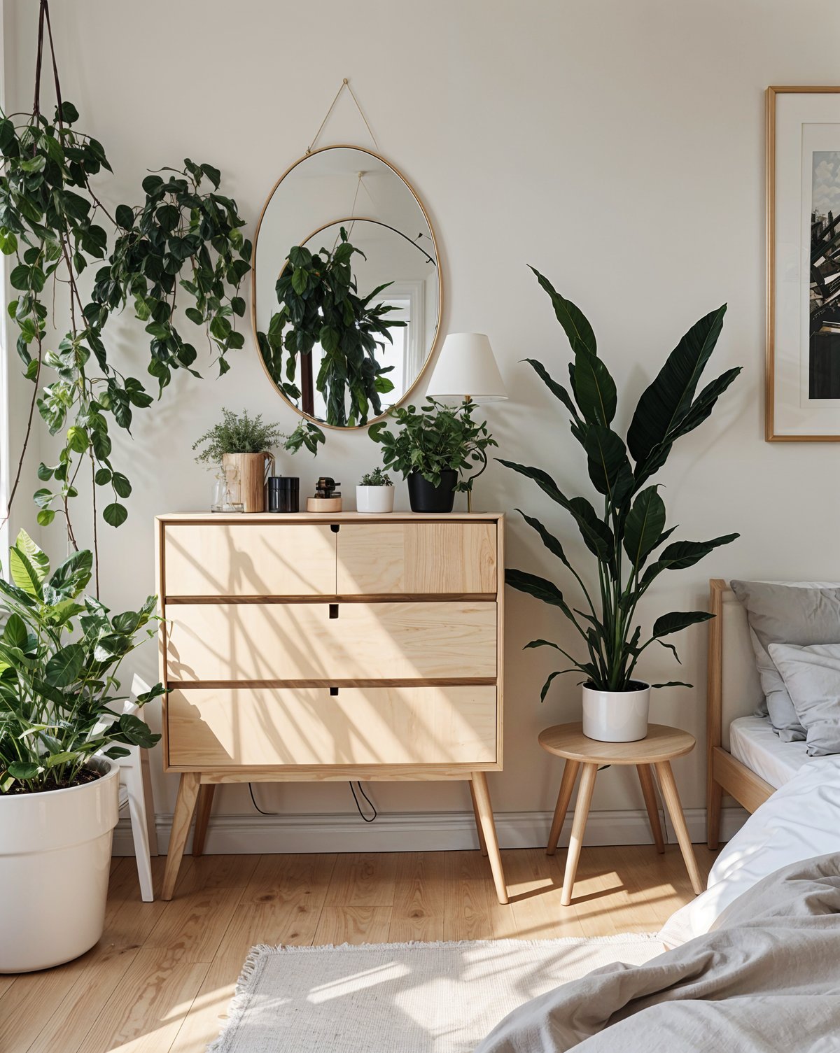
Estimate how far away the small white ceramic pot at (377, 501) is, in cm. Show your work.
Endpoints: (356, 499), (394, 499)
Actual size ~ 11.5 cm
Apparent size = 394 - 356 = 38 px
Focal length ~ 870 px
Distance from the camera = focal length * actual size / apparent size = 870 * 11.5 / 38 = 263.3 cm
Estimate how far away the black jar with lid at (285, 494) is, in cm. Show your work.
Endpoints: (282, 475), (282, 512)
Actual size ~ 11.2 cm
Apparent size = 512 - 475 = 37 px
Distance from the camera = focal length * actual size / apparent size = 870 * 11.2 / 37 = 263.4 cm
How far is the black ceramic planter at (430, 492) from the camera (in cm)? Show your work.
Endpoints: (407, 483), (457, 483)
Actual size ~ 14.9 cm
Apparent size = 457 - 407 = 50 px
Distance from the camera = focal length * actual size / apparent size = 870 * 14.9 / 50 = 259.3 cm
